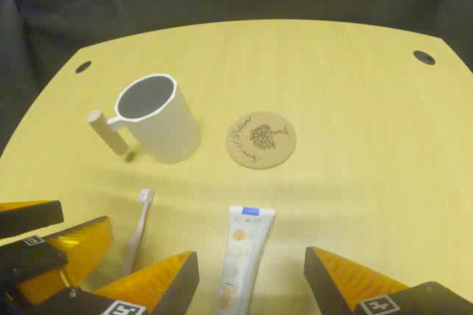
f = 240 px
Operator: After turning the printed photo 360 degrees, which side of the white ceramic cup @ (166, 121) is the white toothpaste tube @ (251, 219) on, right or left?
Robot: right
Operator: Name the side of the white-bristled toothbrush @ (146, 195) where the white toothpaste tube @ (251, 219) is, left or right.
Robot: right
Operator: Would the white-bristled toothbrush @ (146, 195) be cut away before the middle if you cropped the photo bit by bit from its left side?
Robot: yes
